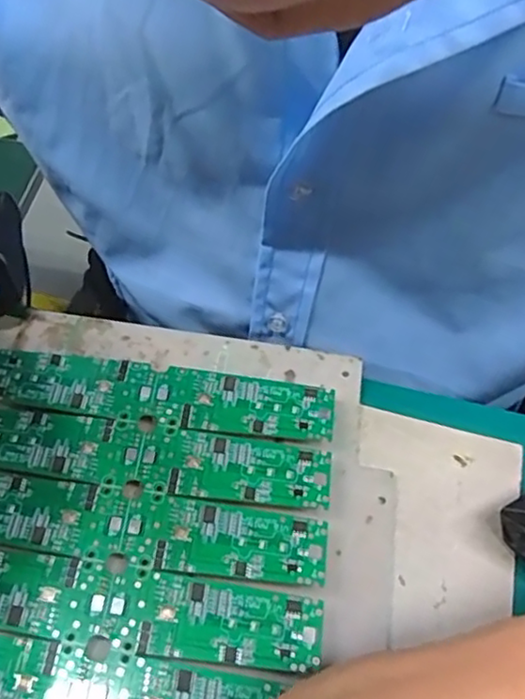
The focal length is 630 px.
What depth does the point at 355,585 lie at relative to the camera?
0.231 m

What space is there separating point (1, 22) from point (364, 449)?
0.235 meters

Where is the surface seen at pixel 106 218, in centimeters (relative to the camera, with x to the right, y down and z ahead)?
(-8.6, -7.1, 34.8)

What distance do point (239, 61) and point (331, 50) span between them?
0.124ft

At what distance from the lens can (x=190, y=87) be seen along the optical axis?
0.873ft

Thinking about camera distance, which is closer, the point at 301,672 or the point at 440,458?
the point at 301,672

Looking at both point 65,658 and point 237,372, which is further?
point 237,372

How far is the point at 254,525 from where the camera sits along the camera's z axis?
0.233m

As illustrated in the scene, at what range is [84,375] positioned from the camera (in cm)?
26.5

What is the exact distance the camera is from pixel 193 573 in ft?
0.726

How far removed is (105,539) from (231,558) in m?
0.047

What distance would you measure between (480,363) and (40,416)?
21.2 cm

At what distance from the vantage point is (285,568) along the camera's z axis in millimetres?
224

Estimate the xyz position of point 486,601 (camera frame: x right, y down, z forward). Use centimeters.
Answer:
(8.2, 9.3, 23.4)

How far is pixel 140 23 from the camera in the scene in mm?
250

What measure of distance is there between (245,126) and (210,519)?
0.161 meters

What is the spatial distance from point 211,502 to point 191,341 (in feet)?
0.263

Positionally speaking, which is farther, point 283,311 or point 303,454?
point 283,311

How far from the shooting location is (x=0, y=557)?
8.60 inches

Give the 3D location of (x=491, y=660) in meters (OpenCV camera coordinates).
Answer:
(0.059, 0.081, 0.165)

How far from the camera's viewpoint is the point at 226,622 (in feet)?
0.696

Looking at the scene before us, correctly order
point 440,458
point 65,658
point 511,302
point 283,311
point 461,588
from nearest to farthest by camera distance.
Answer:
point 65,658 < point 461,588 < point 440,458 < point 511,302 < point 283,311

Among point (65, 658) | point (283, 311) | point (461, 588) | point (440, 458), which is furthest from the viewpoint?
point (283, 311)
